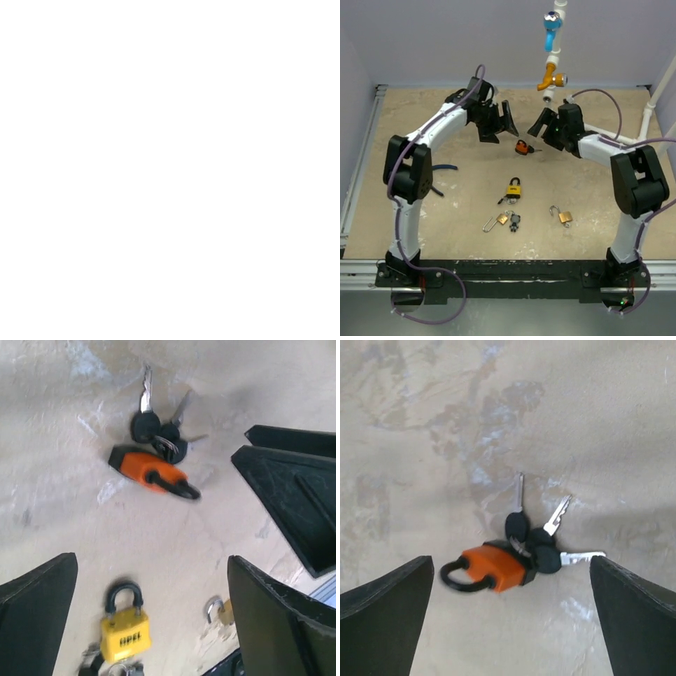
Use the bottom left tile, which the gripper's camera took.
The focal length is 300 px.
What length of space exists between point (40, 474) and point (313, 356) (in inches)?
11.51

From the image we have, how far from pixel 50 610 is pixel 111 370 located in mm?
153

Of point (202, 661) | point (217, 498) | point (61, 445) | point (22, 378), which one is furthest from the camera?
point (202, 661)

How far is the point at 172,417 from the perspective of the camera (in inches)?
9.40

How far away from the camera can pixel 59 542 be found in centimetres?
22.7

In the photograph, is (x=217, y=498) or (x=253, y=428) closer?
(x=253, y=428)

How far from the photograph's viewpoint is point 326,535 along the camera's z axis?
16.2 cm

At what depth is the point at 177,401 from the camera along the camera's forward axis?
0.236 metres

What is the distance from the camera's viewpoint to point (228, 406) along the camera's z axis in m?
0.270

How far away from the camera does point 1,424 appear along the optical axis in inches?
6.76

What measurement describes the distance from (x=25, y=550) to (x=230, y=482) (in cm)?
20.5

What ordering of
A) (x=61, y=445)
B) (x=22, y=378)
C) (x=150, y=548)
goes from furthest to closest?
(x=150, y=548) → (x=61, y=445) → (x=22, y=378)

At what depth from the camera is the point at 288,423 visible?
334 mm

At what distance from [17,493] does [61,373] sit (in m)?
0.080

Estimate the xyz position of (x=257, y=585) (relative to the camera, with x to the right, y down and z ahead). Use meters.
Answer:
(0.030, 0.026, 0.101)

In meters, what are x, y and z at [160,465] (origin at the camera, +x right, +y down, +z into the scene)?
(-0.006, -0.028, 0.202)

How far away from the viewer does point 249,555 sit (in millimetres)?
404

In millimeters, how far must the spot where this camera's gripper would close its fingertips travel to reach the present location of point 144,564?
147

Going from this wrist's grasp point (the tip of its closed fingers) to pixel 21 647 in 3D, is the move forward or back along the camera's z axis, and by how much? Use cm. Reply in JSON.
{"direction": "back", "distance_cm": 5.7}

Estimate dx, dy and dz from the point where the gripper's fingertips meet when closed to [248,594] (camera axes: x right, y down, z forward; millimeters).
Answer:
(38, 6, -37)

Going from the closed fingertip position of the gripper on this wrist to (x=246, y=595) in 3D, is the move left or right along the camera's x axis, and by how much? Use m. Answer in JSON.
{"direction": "right", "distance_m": 0.038}

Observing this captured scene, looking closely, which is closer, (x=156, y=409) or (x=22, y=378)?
(x=22, y=378)

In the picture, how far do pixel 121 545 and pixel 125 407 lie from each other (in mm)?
116

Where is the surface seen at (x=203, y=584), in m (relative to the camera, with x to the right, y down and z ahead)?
(0.043, 0.094, 0.368)

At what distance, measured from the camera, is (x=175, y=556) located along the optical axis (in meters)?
0.315

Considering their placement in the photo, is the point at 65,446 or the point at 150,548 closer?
the point at 65,446

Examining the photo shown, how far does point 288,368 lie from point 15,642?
1.044 ft
